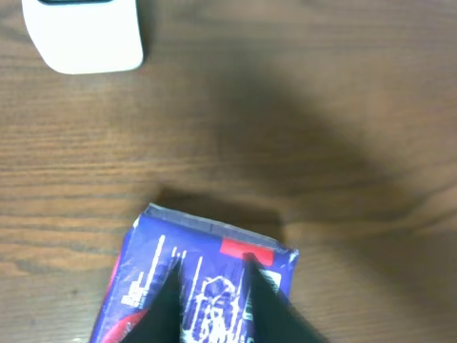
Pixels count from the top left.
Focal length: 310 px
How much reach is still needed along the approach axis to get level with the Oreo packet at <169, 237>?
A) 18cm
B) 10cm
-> B
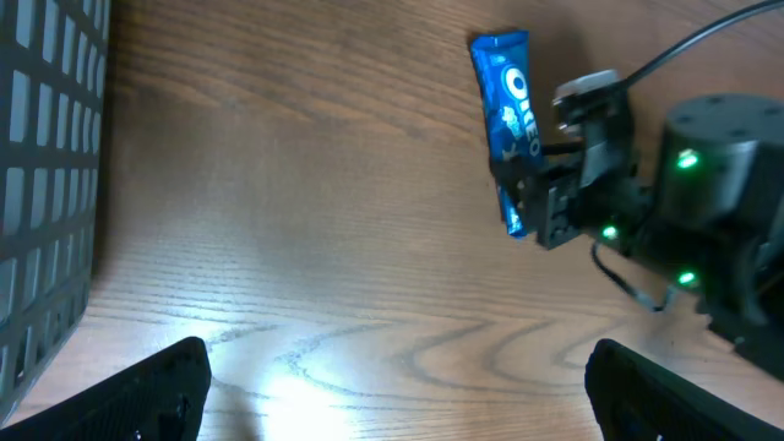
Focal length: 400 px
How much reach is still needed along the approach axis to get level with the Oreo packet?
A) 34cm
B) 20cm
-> A
